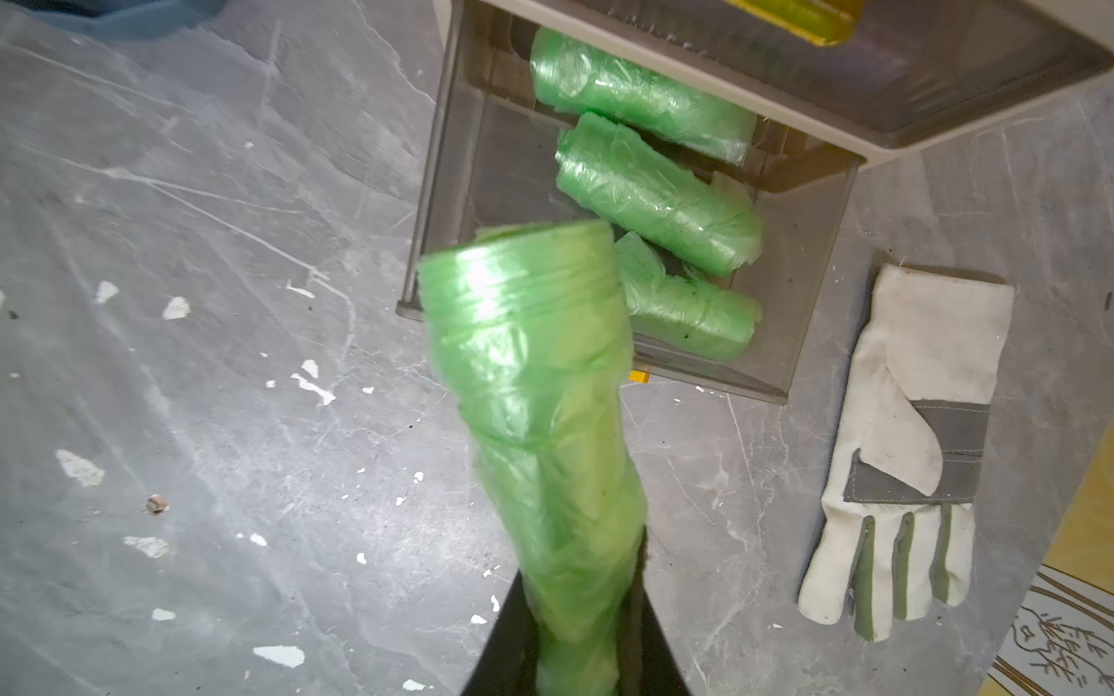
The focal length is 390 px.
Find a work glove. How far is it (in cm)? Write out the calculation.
Location: (903, 479)
Edge pixels: (873, 640), (953, 277)
Apparent span = √((953 - 873)² + (640 - 277)²) = 372 px
Real span ≈ 26.1 cm
Distance from the camera = focal length × real span / apparent span = 390 × 26.1 / 372 = 27.4 cm
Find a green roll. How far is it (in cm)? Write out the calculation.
Location: (617, 177)
Edge pixels: (559, 141), (759, 253)
Apparent span = √((759 - 559)² + (253 - 141)²) = 229 px
Real span ≈ 11.8 cm
Distance from the camera = focal length × real span / apparent span = 390 × 11.8 / 229 = 20.1 cm
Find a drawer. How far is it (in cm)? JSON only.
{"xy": [489, 182], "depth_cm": 22.7}
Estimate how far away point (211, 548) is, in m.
0.218
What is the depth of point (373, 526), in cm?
23.4
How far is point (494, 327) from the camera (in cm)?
6.1
